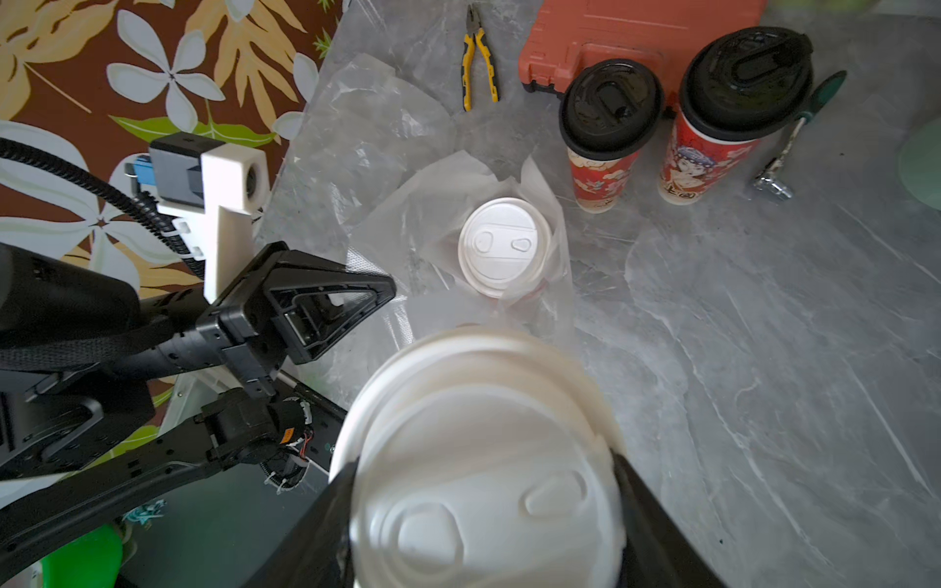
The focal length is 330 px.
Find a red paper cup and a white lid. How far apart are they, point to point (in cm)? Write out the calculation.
Red paper cup: at (701, 160), depth ≈ 31.9 cm
White lid: at (505, 233), depth ≈ 30.1 cm
Gap across the image ≈ 20.4 cm
Depth gap = 31.9 - 30.1 = 1.8 cm
Total distance = √(gap across the image² + depth gap²) = √(20.4² + 1.8²) = 20.5 cm
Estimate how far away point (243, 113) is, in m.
0.609
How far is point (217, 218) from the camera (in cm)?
18.7
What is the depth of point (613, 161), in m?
0.311
